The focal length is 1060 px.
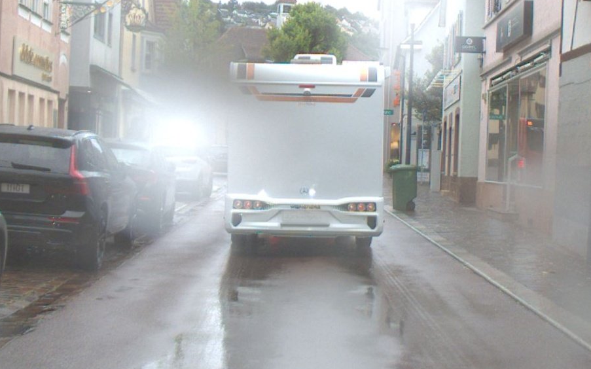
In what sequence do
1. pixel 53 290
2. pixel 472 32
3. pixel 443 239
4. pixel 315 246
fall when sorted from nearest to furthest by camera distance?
1. pixel 53 290
2. pixel 315 246
3. pixel 443 239
4. pixel 472 32

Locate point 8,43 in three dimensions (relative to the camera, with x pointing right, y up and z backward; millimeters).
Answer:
(-7408, 3459, -27259)

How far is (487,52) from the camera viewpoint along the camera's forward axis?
27.4m

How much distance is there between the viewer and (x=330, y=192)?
14.6 meters

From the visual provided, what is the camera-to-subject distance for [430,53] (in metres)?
47.8

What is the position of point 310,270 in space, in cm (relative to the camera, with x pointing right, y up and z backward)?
(21, -109, -1421)

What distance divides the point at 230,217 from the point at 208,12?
80.2 feet

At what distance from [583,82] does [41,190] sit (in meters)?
8.25

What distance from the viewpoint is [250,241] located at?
1456 centimetres

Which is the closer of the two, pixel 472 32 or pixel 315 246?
pixel 315 246

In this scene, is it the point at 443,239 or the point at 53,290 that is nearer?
the point at 53,290

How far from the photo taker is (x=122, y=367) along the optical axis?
731 cm

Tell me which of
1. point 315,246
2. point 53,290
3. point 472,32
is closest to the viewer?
point 53,290

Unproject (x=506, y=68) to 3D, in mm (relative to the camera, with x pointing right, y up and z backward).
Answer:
(4881, 2570, -24329)

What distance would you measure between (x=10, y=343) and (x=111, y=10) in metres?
33.1

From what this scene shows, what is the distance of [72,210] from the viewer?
490 inches

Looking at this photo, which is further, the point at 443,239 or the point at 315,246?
the point at 443,239

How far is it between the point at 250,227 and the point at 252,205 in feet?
0.98

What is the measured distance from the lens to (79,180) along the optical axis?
492 inches

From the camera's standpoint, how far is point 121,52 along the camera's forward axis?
43542 mm

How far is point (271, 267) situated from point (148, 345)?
21.4 ft

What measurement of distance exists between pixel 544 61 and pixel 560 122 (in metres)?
2.32

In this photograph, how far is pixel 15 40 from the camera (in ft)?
92.1
